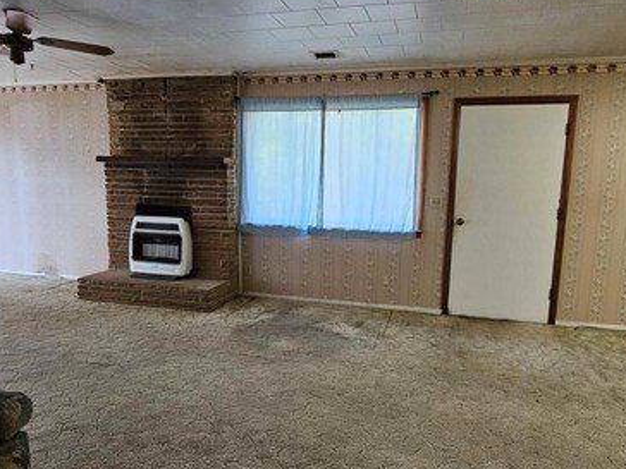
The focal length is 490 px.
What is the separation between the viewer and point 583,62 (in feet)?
13.5

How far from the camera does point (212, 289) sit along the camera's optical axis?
478cm

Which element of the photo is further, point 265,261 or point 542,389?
point 265,261

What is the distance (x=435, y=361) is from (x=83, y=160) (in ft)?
15.1

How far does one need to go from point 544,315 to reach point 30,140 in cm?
608

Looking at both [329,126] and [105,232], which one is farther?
[105,232]

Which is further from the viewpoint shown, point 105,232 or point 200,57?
point 105,232

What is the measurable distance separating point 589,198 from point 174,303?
13.0ft

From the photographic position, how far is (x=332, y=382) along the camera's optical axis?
317 cm

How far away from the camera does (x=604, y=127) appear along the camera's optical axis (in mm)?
4167

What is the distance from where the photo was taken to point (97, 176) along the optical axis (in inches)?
226

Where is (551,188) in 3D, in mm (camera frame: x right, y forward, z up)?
(2116, 4320, 405)

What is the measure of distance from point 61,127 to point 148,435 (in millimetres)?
4554

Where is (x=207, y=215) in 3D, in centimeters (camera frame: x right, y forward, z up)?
(-113, 518, 19)

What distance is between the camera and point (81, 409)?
276 cm

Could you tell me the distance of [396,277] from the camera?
4825mm

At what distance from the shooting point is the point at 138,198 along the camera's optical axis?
542 centimetres

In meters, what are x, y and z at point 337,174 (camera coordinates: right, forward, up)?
(0.25, 4.81, 0.59)

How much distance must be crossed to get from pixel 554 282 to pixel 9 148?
6359mm

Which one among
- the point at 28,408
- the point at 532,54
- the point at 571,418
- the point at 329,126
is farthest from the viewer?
the point at 329,126

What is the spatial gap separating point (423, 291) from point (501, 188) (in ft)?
3.97

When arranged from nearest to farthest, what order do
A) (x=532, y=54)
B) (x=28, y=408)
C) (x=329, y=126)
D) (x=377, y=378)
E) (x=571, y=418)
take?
1. (x=28, y=408)
2. (x=571, y=418)
3. (x=377, y=378)
4. (x=532, y=54)
5. (x=329, y=126)

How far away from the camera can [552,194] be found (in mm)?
4322
